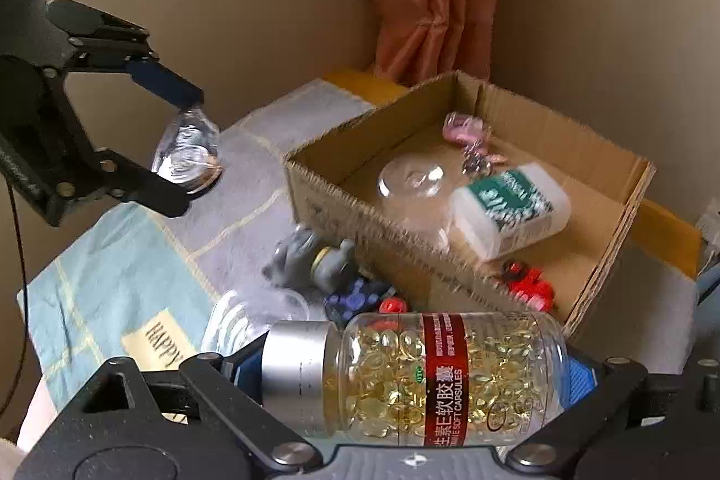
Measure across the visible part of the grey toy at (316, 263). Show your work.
Physical size ≈ 6.6 cm
Opposite edges: (274, 250), (354, 276)
Size in pixels = √((354 - 274)² + (276 - 250)²) = 84 px
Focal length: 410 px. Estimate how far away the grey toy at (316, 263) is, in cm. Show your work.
Depth = focal length × physical size / size in pixels = 410 × 6.6 / 84 = 32.2 cm
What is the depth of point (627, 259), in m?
0.374
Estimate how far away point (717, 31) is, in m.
0.576
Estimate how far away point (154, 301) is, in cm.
30.7
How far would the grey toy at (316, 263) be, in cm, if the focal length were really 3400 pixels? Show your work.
Depth = focal length × physical size / size in pixels = 3400 × 6.6 / 84 = 267.1 cm
